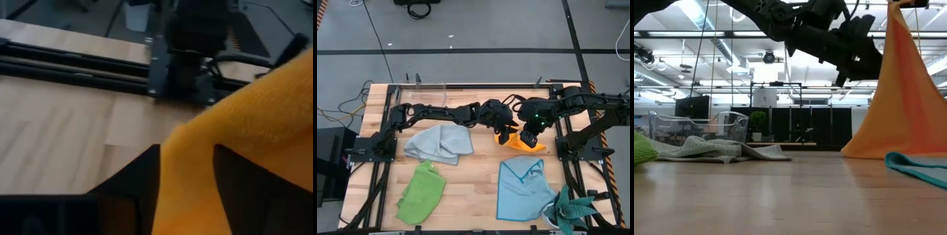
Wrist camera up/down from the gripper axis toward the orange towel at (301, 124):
Up
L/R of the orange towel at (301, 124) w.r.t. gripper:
Right
